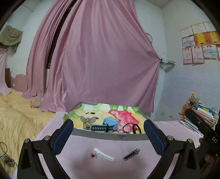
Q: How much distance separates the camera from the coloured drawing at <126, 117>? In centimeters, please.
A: Roughly 42.2 centimeters
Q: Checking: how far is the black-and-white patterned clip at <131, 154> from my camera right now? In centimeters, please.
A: Roughly 18.5 centimeters
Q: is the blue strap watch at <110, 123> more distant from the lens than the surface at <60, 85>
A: No
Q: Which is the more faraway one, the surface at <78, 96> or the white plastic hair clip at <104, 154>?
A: The surface at <78, 96>
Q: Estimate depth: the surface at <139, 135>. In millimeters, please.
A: Roughly 239 millimeters
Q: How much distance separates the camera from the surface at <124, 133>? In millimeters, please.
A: Roughly 283 millimeters
